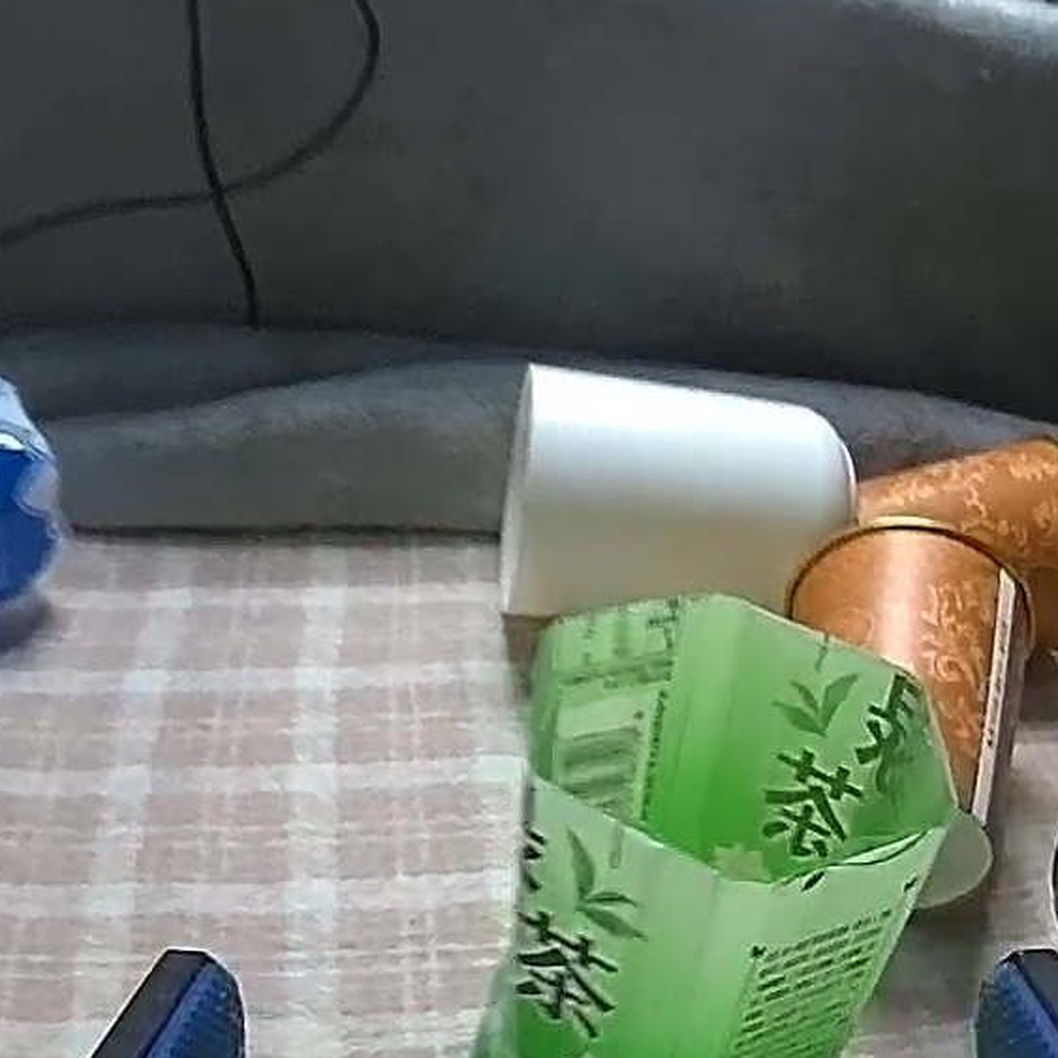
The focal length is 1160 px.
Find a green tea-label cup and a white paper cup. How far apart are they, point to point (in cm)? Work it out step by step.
Green tea-label cup: pixel (731, 820), depth ≈ 18.3 cm
White paper cup: pixel (637, 489), depth ≈ 31.0 cm
Offset in the image plane ≈ 7.2 cm
Depth offset = 31.0 - 18.3 = 12.7 cm
Distance = sqrt(offset in the image plane^2 + depth offset^2) = sqrt(7.2^2 + 12.7^2) = 14.6 cm
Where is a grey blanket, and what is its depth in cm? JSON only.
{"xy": [168, 421], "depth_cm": 33.8}
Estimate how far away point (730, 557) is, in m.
0.319
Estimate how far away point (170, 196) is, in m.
0.312
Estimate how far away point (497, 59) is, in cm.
32.3
